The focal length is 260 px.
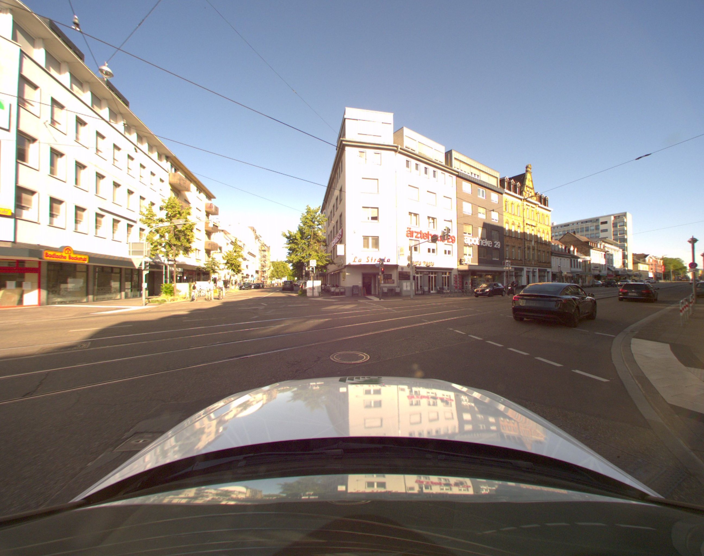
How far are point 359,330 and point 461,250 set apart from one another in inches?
1256

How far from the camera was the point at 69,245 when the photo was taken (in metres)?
17.6

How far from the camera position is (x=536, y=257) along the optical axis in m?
50.2

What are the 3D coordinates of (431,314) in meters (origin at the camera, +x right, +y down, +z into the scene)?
(3.31, 1.67, 11.65)

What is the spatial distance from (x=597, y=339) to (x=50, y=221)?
27.7 metres

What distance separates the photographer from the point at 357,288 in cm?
2713

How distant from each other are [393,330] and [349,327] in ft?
4.85

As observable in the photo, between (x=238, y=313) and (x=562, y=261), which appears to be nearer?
(x=238, y=313)

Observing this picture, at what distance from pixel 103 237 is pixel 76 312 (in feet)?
32.1

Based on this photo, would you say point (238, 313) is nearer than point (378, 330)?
No

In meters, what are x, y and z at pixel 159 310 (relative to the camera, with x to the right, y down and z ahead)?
(-10.96, 1.88, 14.63)

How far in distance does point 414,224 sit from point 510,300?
2305 cm

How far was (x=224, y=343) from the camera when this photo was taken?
636 centimetres

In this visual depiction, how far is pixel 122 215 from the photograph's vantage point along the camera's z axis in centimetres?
2270

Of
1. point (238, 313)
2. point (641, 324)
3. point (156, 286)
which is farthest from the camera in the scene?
point (156, 286)

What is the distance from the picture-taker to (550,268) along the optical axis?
54.7 meters

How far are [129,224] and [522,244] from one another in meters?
55.3

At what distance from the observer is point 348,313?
40.2 ft

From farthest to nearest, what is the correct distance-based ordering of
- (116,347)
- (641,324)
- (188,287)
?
(188,287)
(641,324)
(116,347)

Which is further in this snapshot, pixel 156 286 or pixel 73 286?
pixel 156 286

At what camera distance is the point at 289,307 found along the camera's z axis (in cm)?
1542

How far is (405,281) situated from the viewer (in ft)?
94.3

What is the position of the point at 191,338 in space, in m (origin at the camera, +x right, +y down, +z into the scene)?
(-4.28, 1.59, 6.83)
